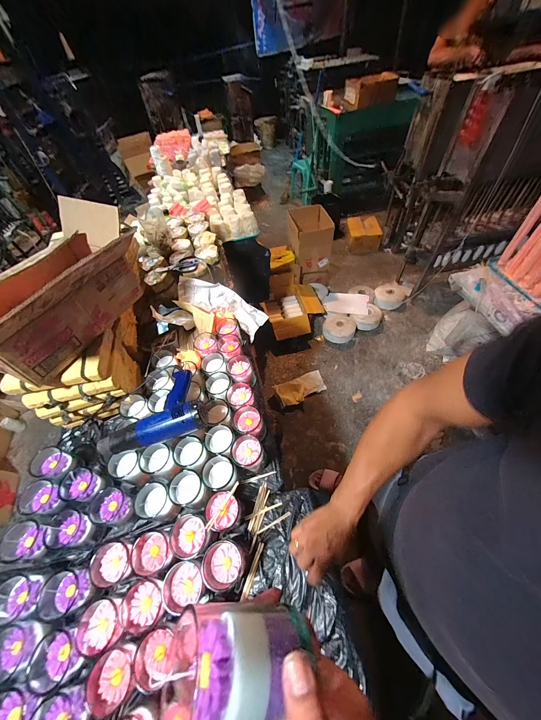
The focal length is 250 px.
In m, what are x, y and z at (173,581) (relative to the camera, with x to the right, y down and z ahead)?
(-0.179, 0.410, 0.461)

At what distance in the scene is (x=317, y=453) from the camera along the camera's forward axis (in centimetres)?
130.6

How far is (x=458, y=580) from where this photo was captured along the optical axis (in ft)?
0.80

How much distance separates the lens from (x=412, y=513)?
1.057ft

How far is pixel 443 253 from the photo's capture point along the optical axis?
1594 mm

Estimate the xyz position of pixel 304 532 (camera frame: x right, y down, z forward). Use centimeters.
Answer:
(6.2, 31.2, 45.0)

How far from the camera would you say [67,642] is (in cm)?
42.5

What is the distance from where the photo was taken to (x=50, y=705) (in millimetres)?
388

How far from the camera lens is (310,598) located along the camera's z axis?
18.77 inches

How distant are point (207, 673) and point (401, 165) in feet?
8.09

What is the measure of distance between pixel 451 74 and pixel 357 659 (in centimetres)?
269.0

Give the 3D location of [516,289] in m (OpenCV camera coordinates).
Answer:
(0.909, -0.259, 0.924)

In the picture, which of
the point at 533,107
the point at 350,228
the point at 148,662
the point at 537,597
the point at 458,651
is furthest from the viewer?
the point at 350,228

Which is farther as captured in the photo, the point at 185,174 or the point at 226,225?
the point at 185,174

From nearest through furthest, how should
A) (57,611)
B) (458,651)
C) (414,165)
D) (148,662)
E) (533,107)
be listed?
1. (458,651)
2. (148,662)
3. (57,611)
4. (533,107)
5. (414,165)

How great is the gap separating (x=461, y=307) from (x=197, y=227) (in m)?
1.45

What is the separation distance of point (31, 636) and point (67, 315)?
594 mm

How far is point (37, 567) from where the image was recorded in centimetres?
54.1

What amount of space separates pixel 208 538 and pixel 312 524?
20.9 centimetres

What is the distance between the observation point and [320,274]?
190.2 centimetres

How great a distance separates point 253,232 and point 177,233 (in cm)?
39.5

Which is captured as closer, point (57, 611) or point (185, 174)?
point (57, 611)

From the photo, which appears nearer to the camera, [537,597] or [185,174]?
[537,597]
